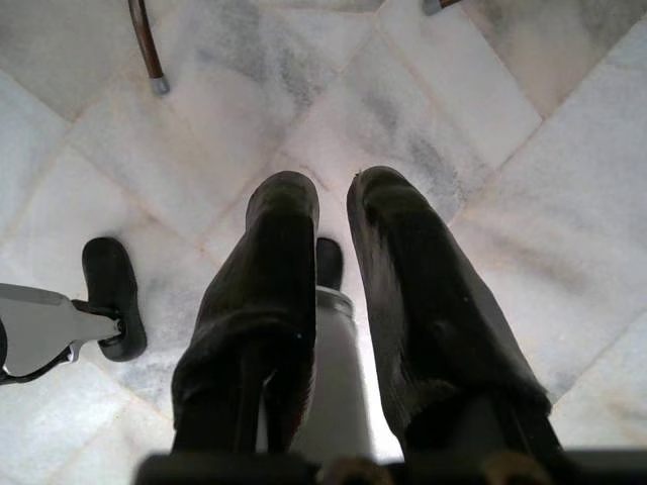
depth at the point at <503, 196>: 24.9 in
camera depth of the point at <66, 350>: 17.7 in
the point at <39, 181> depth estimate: 24.6 in
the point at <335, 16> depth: 24.7 in
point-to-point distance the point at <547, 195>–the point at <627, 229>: 5.6 in
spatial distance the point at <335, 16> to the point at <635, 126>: 19.8 in
